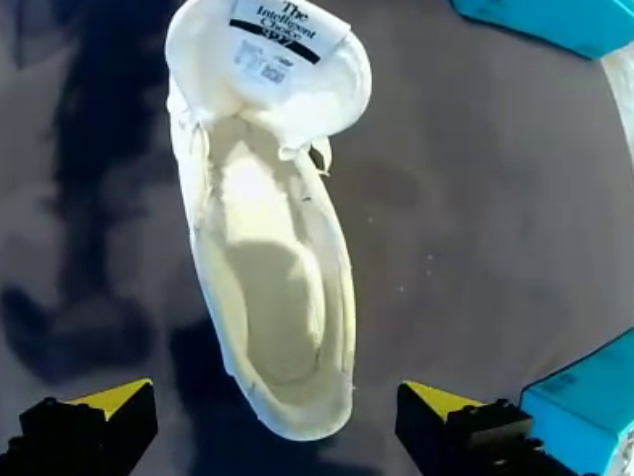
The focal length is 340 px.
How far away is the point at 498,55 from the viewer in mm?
303

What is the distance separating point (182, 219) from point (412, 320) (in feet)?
0.658

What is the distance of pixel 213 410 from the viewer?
0.775 feet

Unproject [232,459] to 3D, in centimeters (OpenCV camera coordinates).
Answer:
(-6.8, 18.8, 23.7)

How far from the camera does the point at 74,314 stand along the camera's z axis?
219mm

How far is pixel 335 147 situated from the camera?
0.263m

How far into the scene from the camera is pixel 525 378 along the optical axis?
29.1cm

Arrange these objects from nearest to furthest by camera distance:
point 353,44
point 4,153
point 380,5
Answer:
point 353,44, point 4,153, point 380,5

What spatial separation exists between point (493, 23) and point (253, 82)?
0.341 meters

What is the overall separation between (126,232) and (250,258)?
0.329 ft

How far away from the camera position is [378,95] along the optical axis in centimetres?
27.2

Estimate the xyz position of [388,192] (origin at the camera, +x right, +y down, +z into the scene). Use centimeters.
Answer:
(5.8, -3.7, 26.9)

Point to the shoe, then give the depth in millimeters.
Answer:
(272,237), 240 millimeters

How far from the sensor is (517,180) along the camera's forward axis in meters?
0.296

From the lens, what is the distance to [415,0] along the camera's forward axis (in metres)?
0.287

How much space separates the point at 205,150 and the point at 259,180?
8.8cm

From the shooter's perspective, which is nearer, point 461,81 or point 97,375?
point 97,375

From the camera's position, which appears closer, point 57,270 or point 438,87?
point 57,270
